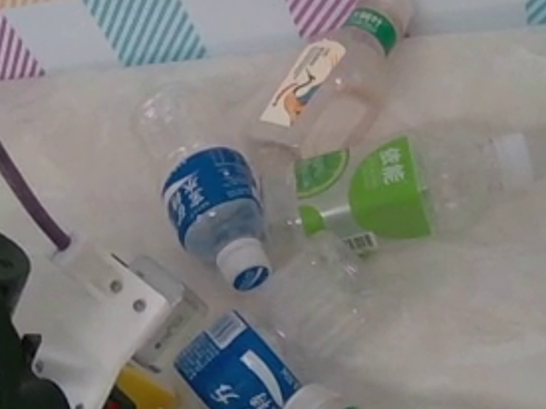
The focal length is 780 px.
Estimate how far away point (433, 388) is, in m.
0.438
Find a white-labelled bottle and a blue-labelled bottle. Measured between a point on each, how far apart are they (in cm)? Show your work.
White-labelled bottle: pixel (328, 100), depth ≈ 52.2 cm
Blue-labelled bottle: pixel (209, 185), depth ≈ 50.0 cm
Offset across the image ≈ 9.8 cm
Depth offset = 52.2 − 50.0 = 2.2 cm
Total distance = √(offset across the image² + depth offset²) = √(9.8² + 2.2²) = 10.0 cm
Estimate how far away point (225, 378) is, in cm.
41.8
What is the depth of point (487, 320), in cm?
44.8
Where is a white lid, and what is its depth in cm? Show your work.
Position in the image: (245, 261)
Edges: (233, 241), (256, 287)
Size in the image = √((256 − 233)² + (287 − 241)²) = 51 px
Physical size ≈ 3.3 cm
Depth = focal length × physical size ÷ size in the image = 780 × 3.3 ÷ 51 = 50.5 cm
